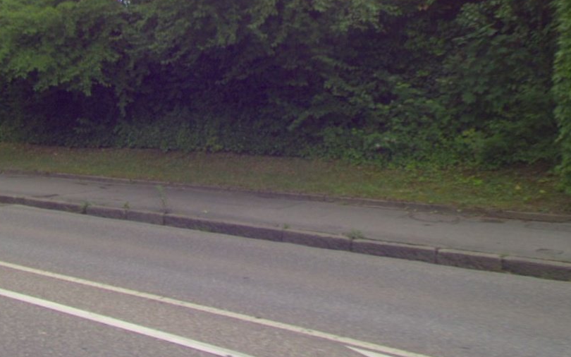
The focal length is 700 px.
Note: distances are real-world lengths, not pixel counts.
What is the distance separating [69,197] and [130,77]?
18.3 feet

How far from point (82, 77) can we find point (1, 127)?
5.51 m

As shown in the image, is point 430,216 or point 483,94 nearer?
point 430,216

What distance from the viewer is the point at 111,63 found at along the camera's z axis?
16637mm

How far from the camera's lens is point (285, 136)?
1447 cm

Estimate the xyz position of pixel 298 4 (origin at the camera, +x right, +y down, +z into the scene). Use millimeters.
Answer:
(222, -2993, 12454)

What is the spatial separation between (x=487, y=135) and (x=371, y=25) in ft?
11.1

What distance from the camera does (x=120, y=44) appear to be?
16.1m

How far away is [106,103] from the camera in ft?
57.8

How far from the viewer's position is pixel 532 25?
12.0m

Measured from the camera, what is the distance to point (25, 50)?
606 inches

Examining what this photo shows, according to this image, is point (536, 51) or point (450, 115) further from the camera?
point (450, 115)

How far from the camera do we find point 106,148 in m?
16.6

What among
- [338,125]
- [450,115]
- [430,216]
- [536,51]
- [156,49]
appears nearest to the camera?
[430,216]

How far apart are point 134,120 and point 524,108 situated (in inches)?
341

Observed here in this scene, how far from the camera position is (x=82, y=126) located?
1771 centimetres

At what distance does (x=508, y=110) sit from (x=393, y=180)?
2.14 m

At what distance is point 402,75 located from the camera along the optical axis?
44.7 ft

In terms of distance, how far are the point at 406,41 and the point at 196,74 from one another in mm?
5988

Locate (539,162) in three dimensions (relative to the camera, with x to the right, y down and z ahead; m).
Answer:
(3.89, -0.29, 11.79)

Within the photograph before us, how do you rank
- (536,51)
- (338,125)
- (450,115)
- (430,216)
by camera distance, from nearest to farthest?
(430,216), (536,51), (450,115), (338,125)

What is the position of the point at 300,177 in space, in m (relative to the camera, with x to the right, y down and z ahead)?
(0.23, -0.03, 12.88)

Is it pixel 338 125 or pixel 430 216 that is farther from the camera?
pixel 338 125
